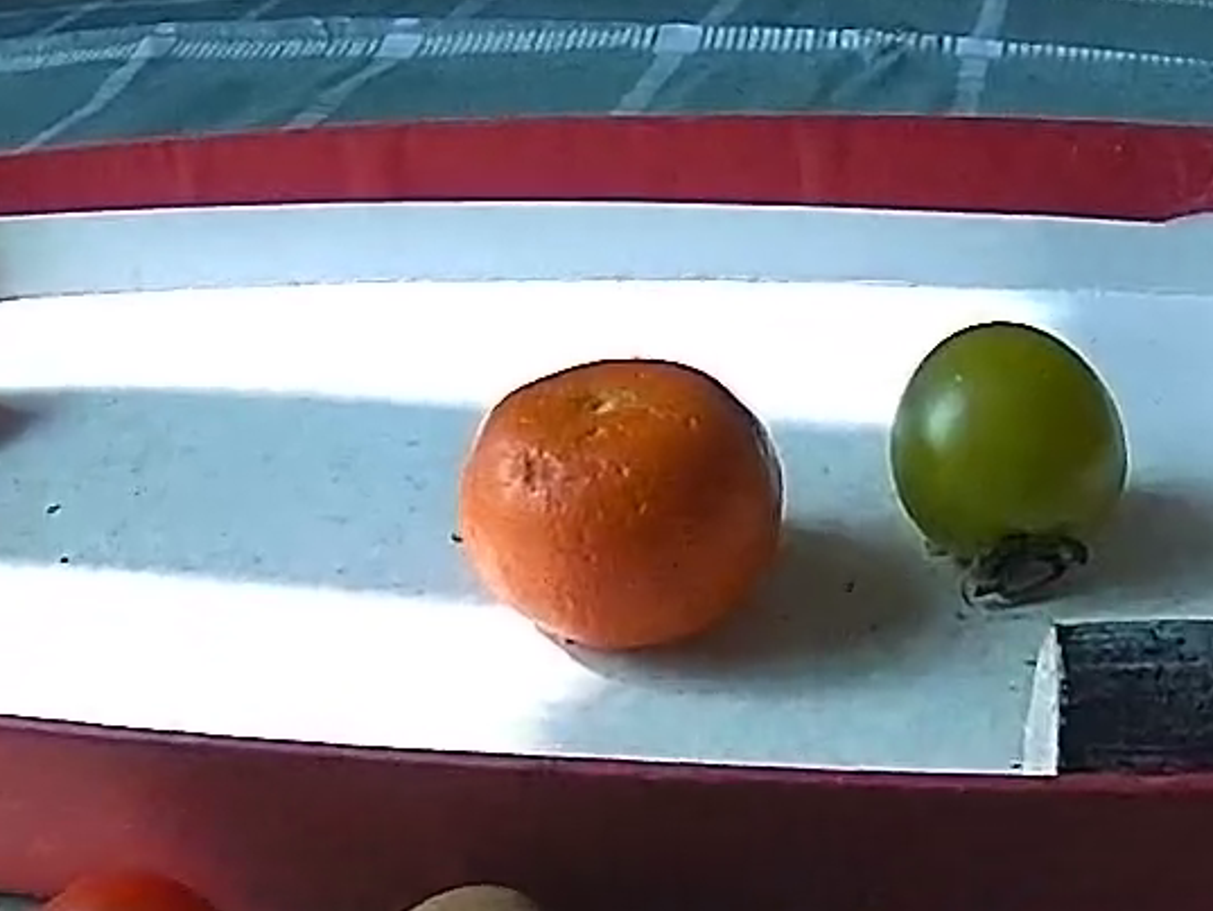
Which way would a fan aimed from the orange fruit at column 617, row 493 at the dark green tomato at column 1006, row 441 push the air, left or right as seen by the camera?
Right.
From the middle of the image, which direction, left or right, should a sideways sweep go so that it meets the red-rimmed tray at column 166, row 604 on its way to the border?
Left.
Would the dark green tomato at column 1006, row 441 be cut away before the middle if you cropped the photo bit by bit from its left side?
No.
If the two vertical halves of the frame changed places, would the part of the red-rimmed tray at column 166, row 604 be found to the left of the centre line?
No.
